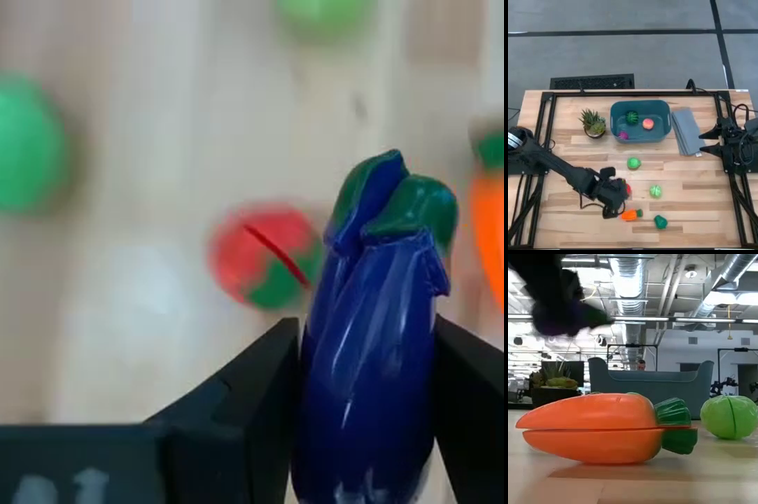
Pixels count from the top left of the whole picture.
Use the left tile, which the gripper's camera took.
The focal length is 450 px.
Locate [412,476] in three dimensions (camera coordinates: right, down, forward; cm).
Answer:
(3.2, 4.5, 8.6)

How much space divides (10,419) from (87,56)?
172 millimetres

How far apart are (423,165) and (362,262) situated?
140mm

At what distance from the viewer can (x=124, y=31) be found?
0.230m

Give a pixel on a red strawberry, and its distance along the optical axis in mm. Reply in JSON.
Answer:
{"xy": [262, 259], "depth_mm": 174}

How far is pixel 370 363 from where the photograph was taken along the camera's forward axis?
0.081m

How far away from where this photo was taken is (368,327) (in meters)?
0.082

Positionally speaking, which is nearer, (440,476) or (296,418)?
(296,418)

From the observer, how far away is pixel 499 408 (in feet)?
0.204

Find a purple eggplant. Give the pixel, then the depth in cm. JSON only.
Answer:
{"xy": [368, 356], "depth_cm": 8.1}

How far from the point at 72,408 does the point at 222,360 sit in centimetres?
7.0

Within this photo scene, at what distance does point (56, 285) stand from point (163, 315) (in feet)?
0.168

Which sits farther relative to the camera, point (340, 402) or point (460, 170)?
point (460, 170)

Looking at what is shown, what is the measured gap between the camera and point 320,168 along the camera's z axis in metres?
0.213

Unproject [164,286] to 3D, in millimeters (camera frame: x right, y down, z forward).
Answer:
(-39, 16, 216)

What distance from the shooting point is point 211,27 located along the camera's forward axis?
0.225 meters

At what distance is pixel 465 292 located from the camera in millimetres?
199

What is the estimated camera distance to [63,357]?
0.218m

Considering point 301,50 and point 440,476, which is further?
point 301,50
